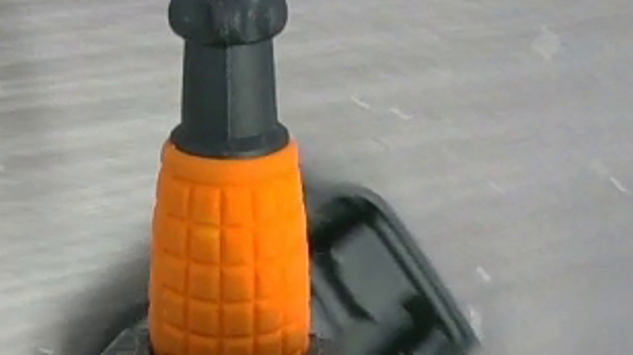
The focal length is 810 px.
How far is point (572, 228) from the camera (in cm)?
40.3
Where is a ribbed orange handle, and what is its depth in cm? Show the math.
Position in the image: (229, 255)
Edge pixels: (151, 321), (309, 321)
Apparent span = 309 - 151 = 158 px
Real span ≈ 2.5 cm
Distance from the camera = focal length × real span / apparent span = 810 × 2.5 / 158 = 12.8 cm
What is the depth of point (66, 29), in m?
0.28
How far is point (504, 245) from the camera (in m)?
0.39
